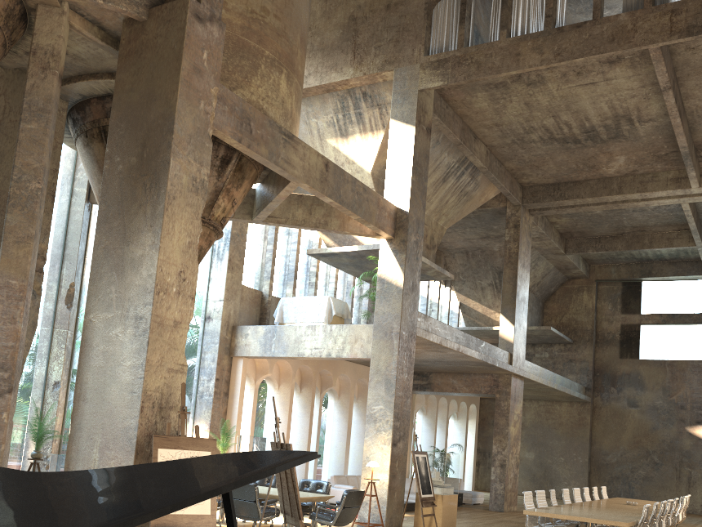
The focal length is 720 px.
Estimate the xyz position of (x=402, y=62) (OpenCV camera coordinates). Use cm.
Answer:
(108, -412, 1547)

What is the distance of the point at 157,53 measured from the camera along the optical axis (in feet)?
28.4

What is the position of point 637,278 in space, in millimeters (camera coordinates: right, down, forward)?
(11124, 578, 27838)

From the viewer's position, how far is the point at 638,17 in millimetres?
13051

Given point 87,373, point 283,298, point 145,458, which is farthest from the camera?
point 283,298

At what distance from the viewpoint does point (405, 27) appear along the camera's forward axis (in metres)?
15.7

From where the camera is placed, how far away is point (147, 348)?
763 cm

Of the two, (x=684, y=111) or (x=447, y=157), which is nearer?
(x=684, y=111)

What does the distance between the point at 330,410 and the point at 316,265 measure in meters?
42.0

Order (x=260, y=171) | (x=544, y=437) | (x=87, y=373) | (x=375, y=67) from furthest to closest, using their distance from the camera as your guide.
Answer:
1. (x=544, y=437)
2. (x=375, y=67)
3. (x=260, y=171)
4. (x=87, y=373)

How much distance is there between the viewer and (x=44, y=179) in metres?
8.46

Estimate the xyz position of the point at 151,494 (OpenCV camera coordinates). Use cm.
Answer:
(-33, 39, 117)

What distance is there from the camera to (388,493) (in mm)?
13174

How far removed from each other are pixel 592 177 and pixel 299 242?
8.33 metres

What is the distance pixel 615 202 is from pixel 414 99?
8346mm

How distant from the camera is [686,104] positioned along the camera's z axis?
15.9 metres

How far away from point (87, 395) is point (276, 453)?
717 cm

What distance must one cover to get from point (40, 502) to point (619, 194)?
2032 centimetres

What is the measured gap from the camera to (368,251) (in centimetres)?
1741

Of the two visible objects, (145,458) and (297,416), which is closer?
(145,458)

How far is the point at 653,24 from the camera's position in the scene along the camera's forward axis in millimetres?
12880

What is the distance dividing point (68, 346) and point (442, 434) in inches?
631

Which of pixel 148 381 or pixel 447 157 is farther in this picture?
pixel 447 157
